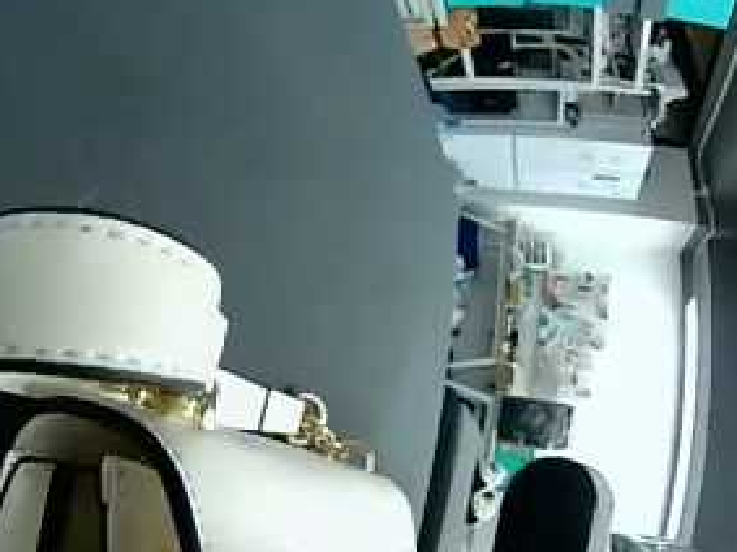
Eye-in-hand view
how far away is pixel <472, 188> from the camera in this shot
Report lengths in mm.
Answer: 4661 mm
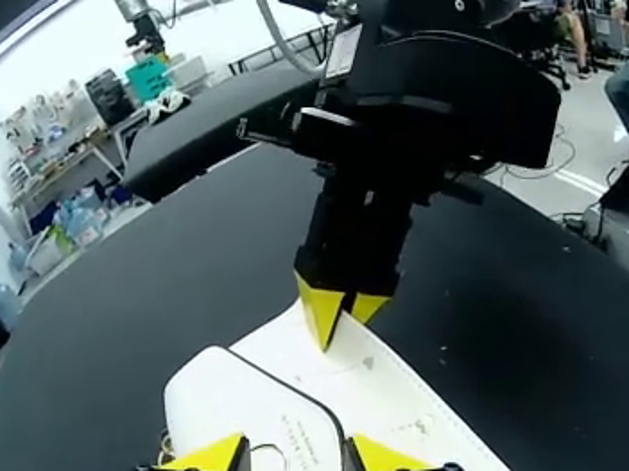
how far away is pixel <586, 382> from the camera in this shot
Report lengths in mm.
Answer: 163 mm
